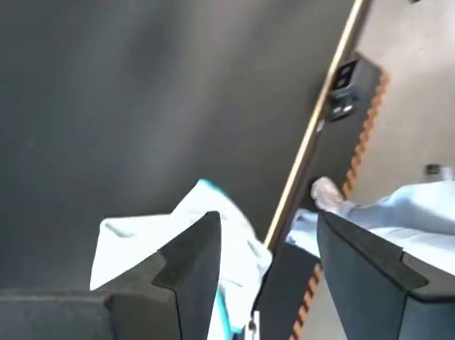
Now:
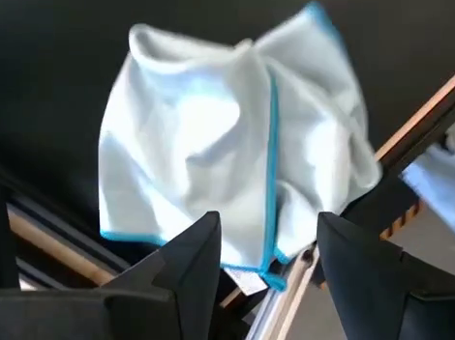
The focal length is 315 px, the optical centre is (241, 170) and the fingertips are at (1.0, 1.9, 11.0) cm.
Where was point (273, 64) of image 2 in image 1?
[191, 215]
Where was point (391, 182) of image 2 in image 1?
[282, 248]
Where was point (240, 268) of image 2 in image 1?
out of view
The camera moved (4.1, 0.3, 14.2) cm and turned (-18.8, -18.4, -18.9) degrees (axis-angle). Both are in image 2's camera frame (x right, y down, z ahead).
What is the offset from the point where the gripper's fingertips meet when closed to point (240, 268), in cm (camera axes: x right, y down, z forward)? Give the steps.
Same point in image 1: out of view, so can't triangulate
Depth by eye ≈ 23.1 cm
Right of the camera = (x − centre x) × depth / focal length = (240 − 241) × 23.1 / 315 = -0.1 cm
Down from the camera = (y − centre y) × depth / focal length = (268 − 170) × 23.1 / 315 = 7.2 cm
Offset = (right, down, depth) − fingertips = (-0.1, 7.2, 23.1) − (1.0, 1.9, 11.0) = (-1.1, 5.3, 12.1) cm
Would the fingertips close on that exact spot? no
